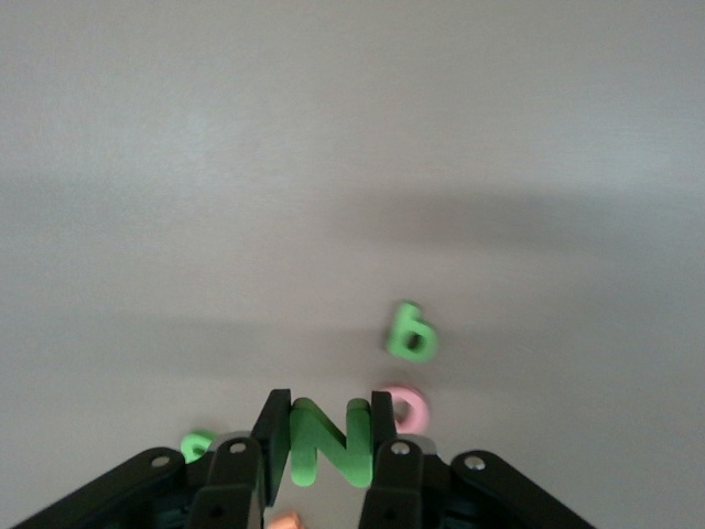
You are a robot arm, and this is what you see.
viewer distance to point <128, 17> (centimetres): 22.3
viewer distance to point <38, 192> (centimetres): 24.3
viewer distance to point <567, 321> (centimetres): 25.1
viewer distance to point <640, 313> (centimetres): 24.9
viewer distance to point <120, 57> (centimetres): 22.7
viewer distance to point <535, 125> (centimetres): 23.0
